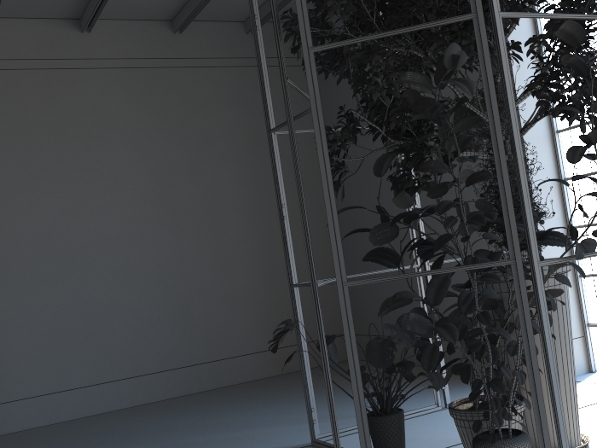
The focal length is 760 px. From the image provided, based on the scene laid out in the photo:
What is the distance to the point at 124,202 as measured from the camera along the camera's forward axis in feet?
27.7

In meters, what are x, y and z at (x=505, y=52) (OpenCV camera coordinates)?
(0.92, -0.76, 3.35)

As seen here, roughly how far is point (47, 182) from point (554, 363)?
245 inches

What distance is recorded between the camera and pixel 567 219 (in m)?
6.54

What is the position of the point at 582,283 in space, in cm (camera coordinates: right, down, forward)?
(245, 51, 650)

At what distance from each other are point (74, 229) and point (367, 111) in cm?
476

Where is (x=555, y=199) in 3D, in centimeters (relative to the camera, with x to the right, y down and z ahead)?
(222, -21, 654)

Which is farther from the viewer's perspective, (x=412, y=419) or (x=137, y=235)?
(x=137, y=235)

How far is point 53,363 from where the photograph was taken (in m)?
7.93

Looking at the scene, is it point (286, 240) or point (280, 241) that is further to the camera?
point (280, 241)

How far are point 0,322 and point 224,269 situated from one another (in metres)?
2.51

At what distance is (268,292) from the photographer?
908 centimetres

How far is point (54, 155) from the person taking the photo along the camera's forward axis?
8.16m

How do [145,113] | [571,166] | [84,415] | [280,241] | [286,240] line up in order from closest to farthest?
[286,240]
[571,166]
[84,415]
[145,113]
[280,241]

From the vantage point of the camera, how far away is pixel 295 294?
5.45 m

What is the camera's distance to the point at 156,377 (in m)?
8.38

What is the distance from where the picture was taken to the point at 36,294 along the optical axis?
793 cm

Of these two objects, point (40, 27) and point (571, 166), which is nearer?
point (571, 166)

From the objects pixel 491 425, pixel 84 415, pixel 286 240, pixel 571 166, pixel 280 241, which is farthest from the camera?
pixel 280 241

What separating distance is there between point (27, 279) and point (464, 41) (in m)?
5.67

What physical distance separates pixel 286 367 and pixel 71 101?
3.94 metres

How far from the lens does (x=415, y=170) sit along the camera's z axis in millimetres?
4082

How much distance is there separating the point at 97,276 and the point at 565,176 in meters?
4.89
